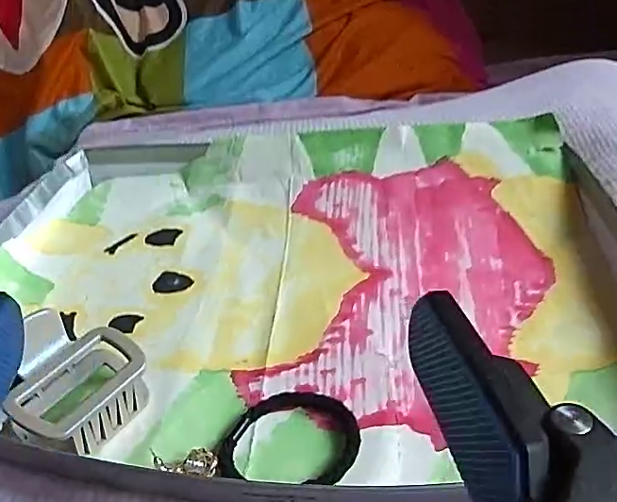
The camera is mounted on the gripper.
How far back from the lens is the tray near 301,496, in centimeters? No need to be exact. about 18 cm
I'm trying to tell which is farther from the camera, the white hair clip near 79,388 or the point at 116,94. the point at 116,94
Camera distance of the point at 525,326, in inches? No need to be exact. about 11 in
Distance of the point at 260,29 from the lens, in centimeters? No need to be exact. about 115 cm
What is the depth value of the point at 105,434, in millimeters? about 217 mm
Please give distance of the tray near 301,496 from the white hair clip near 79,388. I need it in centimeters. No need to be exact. about 10 cm
